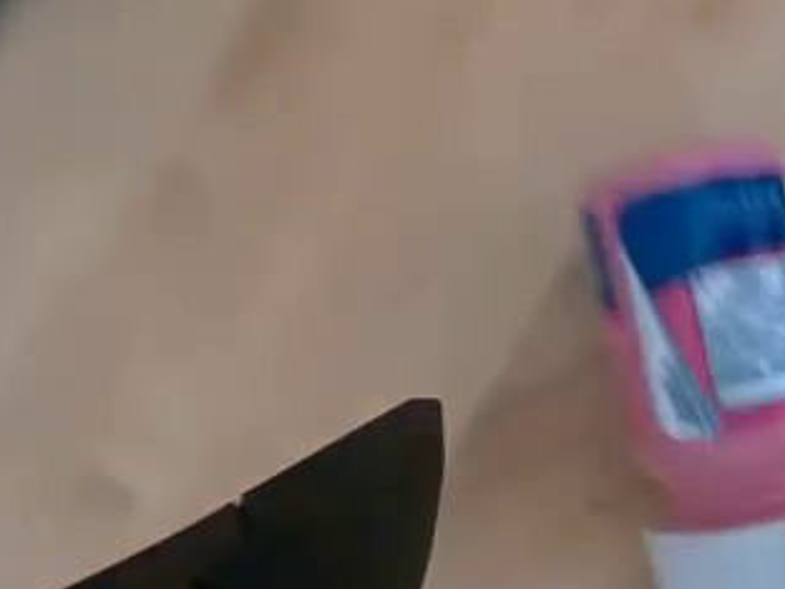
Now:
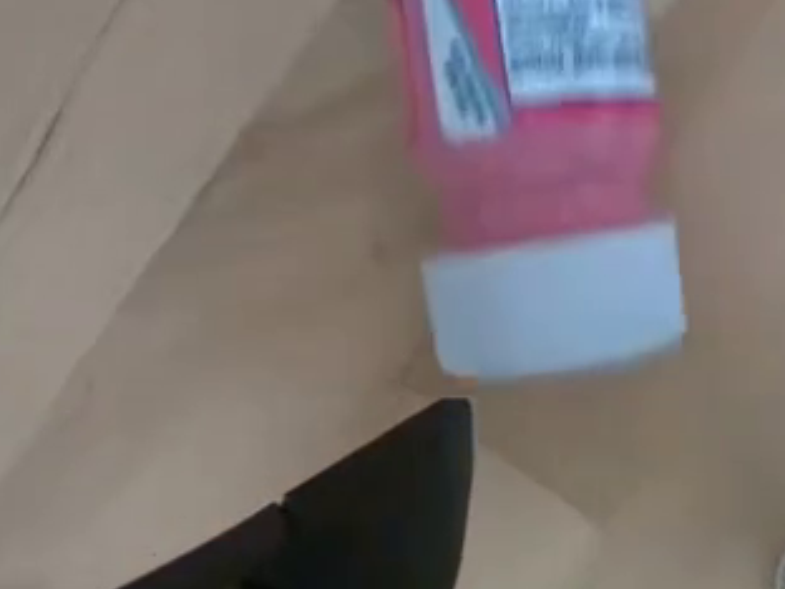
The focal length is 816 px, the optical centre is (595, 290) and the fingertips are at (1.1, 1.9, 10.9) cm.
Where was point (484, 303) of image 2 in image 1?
[707, 576]
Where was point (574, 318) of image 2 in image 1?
out of view
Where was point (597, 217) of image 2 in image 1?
out of view
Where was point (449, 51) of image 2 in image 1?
[665, 369]
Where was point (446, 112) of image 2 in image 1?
[666, 417]
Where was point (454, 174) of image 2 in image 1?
[677, 467]
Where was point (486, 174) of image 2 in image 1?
[704, 467]
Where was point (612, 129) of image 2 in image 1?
out of view
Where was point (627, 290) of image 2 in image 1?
out of view
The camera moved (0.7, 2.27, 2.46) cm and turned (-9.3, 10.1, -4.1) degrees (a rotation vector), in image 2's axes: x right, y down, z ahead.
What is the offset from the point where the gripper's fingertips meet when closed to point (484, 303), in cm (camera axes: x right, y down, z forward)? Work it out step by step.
Same point in image 1: (707, 576)
Lens distortion: small
Without the rotation = (707, 576) rotated by (9.3, -10.1, 4.1) degrees = (546, 434)
Disparity in y = 434 − 303 = 131 px
Pixels from centre = 434 − 290 = 144 px
Depth = (focal length × move down − pixels from centre × move ahead) / disparity = (816 × 2.27 − 144 × 2.46) / 131 = (1852.32 − 354.24) / 131 = 1498.08 / 131 = 11.4 cm
Right of the camera = (x − centre x) × depth / focal length = (484 − 595) × 11.4 / 816 = -1.6 cm
Down from the camera = (y − centre y) × depth / focal length = (303 − 290) × 11.4 / 816 = 0.2 cm
Offset = (right, down, depth) − fingertips = (-1.6, 0.2, 11.4) − (1.1, 1.9, 10.9) = (-2.7, -1.7, 0.5) cm
If I closed now, would that point be between the fingertips? maybe
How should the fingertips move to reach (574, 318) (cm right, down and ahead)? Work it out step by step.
Same point in image 1: out of view, so can't triangulate
Estimated depth ≈ 11.3 cm
Right of the camera = (x − centre x) × depth / focal length = (574 − 595) × 11.3 / 816 = -0.3 cm
Down from the camera = (y − centre y) × depth / focal length = (318 − 290) × 11.3 / 816 = 0.4 cm
Offset = (right, down, depth) − fingertips = (-0.3, 0.4, 11.3) − (1.1, 1.9, 10.9) = (-1.4, -1.5, 0.4) cm
If I closed now, would that point be between the fingertips? maybe
